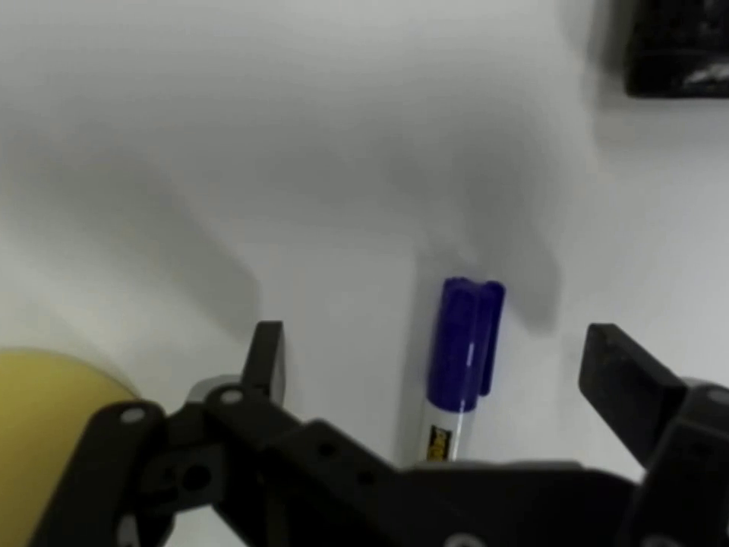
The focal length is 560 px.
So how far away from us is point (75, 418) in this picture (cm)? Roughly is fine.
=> 14 centimeters.
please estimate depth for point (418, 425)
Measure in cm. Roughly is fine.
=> 18 centimeters.
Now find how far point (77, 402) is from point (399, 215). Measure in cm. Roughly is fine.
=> 10 centimeters.
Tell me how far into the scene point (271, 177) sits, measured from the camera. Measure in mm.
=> 153 millimeters.
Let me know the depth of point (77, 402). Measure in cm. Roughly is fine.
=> 15 centimeters.
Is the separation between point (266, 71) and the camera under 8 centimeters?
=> No.
